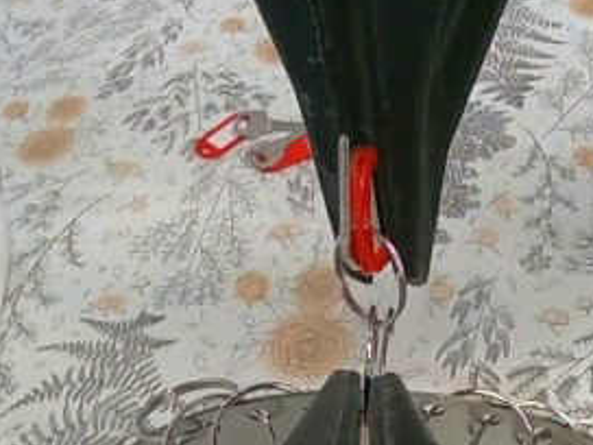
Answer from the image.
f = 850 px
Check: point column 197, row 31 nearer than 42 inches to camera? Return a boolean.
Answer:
True
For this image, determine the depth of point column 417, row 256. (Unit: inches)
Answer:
I'd say 6.1 inches.
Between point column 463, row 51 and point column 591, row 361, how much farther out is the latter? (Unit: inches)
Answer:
Depth difference is 9.4 inches.
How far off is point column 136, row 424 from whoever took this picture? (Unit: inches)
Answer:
Close to 16.8 inches.
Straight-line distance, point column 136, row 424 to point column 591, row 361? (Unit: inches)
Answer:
Just about 9.0 inches.
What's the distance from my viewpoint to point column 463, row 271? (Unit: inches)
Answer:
The camera is 18.2 inches from point column 463, row 271.
